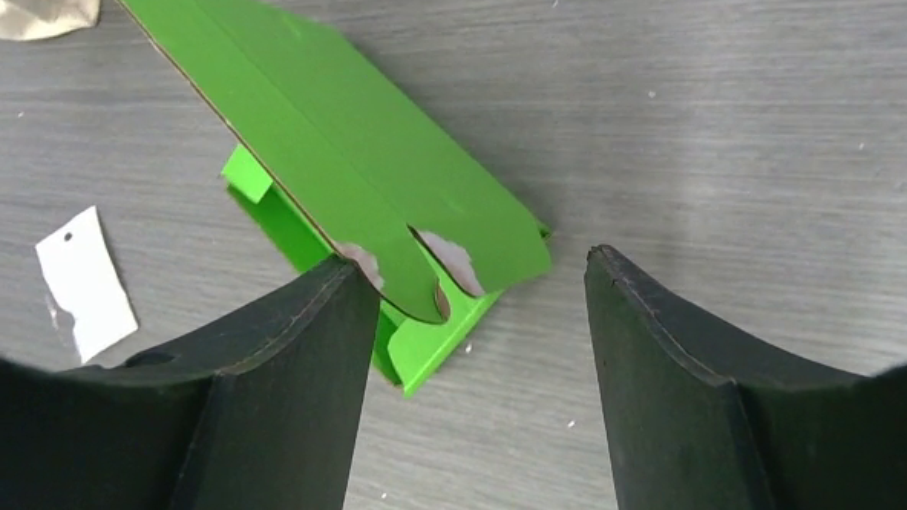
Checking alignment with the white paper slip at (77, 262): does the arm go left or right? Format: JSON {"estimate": "left"}
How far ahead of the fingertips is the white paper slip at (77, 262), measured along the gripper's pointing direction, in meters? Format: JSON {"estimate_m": 0.097}
